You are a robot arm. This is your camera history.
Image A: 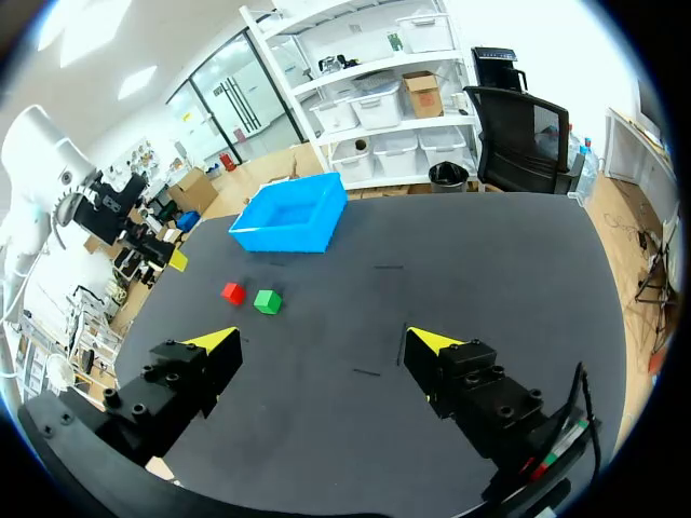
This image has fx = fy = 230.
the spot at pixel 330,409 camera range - 23 centimeters
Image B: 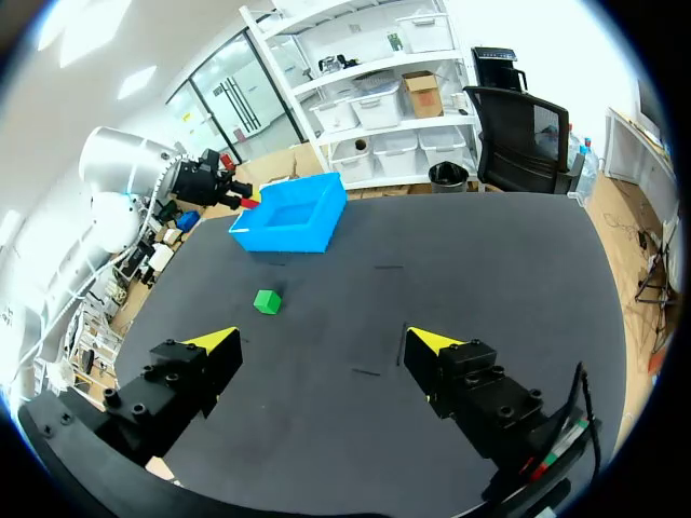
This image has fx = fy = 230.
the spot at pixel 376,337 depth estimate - 28 centimeters
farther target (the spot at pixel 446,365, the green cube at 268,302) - the green cube at 268,302
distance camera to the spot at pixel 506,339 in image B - 20 centimeters
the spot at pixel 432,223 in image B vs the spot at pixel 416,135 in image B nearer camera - the spot at pixel 432,223 in image B
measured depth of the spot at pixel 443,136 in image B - 131 centimeters
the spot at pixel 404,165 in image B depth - 141 centimeters
